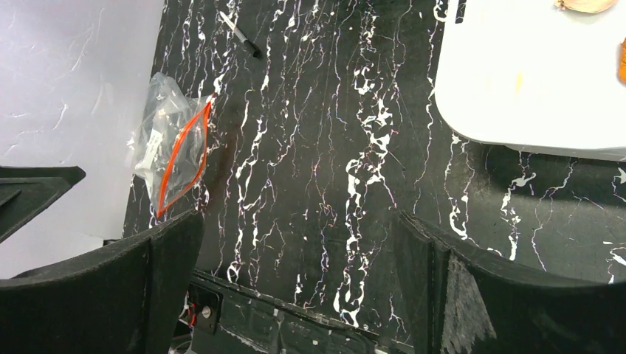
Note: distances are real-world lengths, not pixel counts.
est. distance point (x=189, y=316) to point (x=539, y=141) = 57.5 centimeters
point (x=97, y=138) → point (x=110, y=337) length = 78.0 centimeters
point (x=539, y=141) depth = 20.3 centimeters
